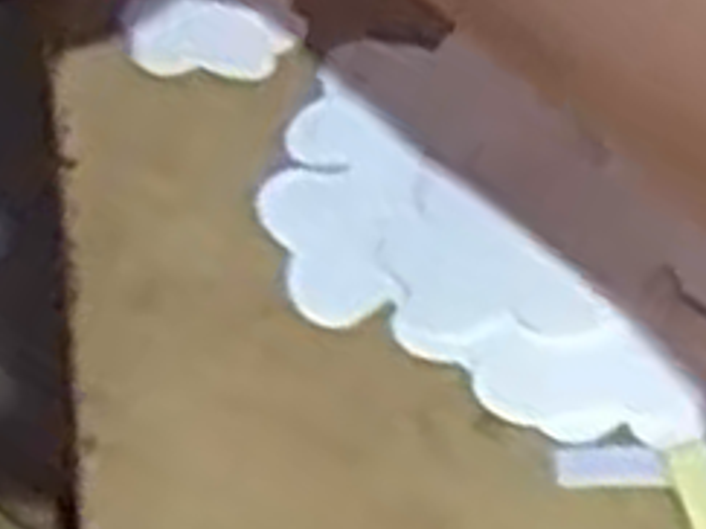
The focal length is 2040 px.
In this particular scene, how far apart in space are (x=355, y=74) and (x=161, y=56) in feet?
0.15

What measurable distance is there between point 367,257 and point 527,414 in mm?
52

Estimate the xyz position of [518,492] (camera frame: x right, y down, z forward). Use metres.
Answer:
(0.032, 0.044, 0.399)

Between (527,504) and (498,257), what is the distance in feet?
0.19

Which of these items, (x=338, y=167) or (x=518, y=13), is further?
(x=338, y=167)

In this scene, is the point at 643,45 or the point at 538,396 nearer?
the point at 643,45

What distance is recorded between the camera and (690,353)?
1.374 feet

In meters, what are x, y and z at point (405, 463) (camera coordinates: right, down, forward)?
(0.010, 0.039, 0.403)

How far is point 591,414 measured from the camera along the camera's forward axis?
408 mm

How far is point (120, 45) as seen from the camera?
47.2cm

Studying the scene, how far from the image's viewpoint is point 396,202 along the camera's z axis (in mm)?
445

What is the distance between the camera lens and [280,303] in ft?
1.40

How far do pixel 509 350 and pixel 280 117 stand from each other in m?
0.09

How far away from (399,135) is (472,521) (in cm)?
10.3

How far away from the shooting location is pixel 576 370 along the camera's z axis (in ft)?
1.36

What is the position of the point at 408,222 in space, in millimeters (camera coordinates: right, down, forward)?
(12, -9, 441)

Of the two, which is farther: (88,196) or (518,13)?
(88,196)

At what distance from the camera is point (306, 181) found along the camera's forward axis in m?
0.45

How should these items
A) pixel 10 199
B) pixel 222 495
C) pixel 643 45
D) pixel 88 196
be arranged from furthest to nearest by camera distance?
1. pixel 10 199
2. pixel 88 196
3. pixel 222 495
4. pixel 643 45

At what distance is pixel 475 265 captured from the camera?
0.43 metres

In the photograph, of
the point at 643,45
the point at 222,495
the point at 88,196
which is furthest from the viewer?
the point at 88,196

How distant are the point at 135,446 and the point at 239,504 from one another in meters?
0.03

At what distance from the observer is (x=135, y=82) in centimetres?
46.9
